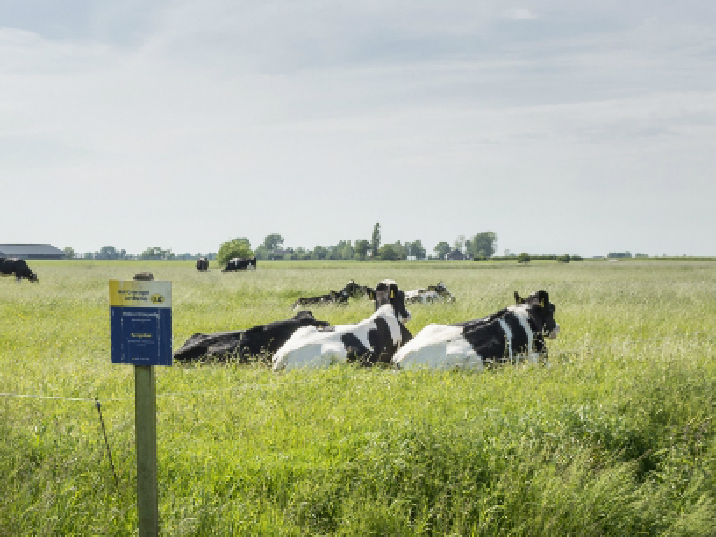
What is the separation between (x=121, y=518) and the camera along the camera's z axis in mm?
5625

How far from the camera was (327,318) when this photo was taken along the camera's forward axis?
19114 millimetres

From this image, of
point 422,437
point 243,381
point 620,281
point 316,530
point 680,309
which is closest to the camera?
point 316,530

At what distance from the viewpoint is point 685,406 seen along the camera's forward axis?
873cm

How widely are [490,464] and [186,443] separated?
8.30 ft

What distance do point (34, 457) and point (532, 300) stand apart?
9.95 meters

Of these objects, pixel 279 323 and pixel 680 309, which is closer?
pixel 279 323

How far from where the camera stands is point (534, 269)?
5990 cm

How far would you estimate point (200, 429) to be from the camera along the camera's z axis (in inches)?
334

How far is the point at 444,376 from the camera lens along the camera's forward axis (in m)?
11.4

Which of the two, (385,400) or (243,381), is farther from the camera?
(243,381)

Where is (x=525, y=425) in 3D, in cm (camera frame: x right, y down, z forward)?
(130, 127, 785)

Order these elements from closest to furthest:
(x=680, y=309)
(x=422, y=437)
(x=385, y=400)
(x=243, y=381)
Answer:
(x=422, y=437) → (x=385, y=400) → (x=243, y=381) → (x=680, y=309)

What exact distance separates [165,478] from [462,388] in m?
4.39

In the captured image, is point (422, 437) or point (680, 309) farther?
point (680, 309)

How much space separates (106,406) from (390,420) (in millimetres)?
2883

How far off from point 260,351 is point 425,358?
9.17 ft

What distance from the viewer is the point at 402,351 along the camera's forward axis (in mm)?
13014

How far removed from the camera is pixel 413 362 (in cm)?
1276

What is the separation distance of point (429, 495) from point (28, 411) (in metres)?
4.08

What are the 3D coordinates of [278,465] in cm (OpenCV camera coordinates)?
(-58, 146, 694)

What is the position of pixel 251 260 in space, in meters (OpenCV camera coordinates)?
(-7.29, -0.50, 65.36)

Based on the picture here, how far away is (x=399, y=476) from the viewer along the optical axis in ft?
21.9
